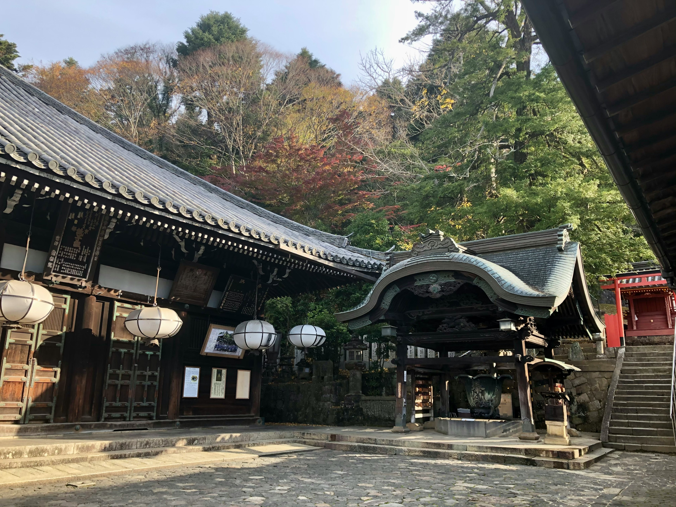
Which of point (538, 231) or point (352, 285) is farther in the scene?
point (352, 285)

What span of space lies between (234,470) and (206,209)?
5.47 m

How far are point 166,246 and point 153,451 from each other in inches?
172

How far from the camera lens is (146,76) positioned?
32.6m

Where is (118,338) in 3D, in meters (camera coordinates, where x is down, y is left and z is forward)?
(1.81, 4.69, 10.23)

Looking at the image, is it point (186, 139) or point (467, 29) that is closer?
point (467, 29)

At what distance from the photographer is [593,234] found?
15.5 meters

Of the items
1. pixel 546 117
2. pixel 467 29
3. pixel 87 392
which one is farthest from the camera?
pixel 467 29

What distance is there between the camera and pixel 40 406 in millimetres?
8914

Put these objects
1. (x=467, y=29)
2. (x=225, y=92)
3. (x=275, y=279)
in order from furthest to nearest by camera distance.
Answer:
(x=225, y=92) → (x=467, y=29) → (x=275, y=279)

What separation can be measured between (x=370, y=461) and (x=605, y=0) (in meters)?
7.78

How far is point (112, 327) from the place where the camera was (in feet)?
33.3

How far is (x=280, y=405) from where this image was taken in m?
15.8

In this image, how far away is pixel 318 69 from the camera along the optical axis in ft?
120

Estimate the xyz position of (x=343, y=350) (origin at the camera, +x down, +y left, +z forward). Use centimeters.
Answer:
(388, -21, 1923)

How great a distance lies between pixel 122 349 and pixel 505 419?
885 cm

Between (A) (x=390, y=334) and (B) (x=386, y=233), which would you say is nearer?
(A) (x=390, y=334)

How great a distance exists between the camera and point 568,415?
1288cm

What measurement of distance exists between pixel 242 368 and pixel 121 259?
453 cm

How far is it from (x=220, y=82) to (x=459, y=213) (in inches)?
767

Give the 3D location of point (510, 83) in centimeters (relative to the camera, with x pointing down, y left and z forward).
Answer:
(-643, -653, 1820)

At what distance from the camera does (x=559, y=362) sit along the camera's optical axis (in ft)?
33.0

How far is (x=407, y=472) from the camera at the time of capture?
755 cm
